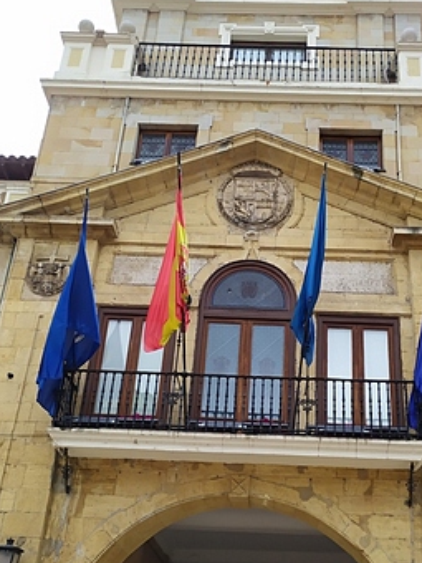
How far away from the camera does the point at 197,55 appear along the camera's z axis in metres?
14.3

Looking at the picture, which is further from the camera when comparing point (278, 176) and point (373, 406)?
point (278, 176)

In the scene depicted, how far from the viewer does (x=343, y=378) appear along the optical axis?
1004 cm

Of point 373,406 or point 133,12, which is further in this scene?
point 133,12

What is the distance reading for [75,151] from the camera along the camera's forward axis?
42.1 ft

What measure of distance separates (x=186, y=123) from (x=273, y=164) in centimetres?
200

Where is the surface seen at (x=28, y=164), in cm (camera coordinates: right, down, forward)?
(-324, -208, 1331)

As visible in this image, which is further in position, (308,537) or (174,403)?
(308,537)

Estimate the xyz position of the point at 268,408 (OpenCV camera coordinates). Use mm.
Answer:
(799, 1743, 9975)

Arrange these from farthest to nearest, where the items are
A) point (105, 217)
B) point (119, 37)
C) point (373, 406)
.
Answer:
point (119, 37), point (105, 217), point (373, 406)

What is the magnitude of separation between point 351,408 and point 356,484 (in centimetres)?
101

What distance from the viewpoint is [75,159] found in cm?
1276

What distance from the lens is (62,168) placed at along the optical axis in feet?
41.5

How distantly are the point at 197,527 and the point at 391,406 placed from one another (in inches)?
186

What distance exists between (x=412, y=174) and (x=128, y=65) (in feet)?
18.6

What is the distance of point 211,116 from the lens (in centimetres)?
1312

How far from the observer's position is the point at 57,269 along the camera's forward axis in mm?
11371

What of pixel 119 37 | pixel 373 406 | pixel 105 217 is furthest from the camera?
pixel 119 37

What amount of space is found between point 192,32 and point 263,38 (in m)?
1.53

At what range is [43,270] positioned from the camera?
1138 cm

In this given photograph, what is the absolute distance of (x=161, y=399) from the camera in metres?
10.1

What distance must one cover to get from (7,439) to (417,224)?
6.82 m

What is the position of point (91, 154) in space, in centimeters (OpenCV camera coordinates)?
(-205, -218, 1280)
